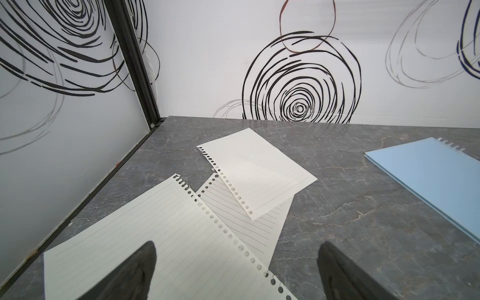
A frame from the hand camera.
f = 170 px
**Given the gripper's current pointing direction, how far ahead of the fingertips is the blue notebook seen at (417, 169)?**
195 millimeters

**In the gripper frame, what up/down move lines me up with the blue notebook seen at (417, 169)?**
76 millimeters down

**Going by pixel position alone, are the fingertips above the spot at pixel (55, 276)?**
yes

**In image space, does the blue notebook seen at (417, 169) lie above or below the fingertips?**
above

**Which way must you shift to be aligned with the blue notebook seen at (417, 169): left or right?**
right

